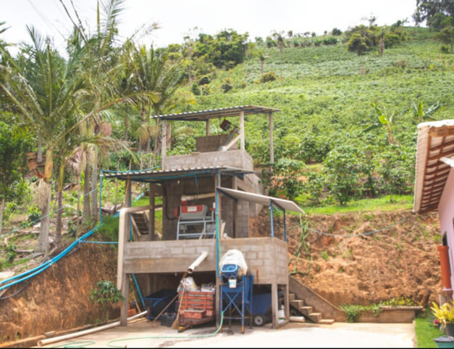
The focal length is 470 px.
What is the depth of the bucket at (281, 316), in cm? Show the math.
Opposite edges: (281, 309), (281, 323)
Actual span ≈ 39.3 cm
Span in the image = 323 - 309 = 14 px
Depth = focal length * actual span / span in the image = 470 * 39.3 / 14 = 1319.4 cm
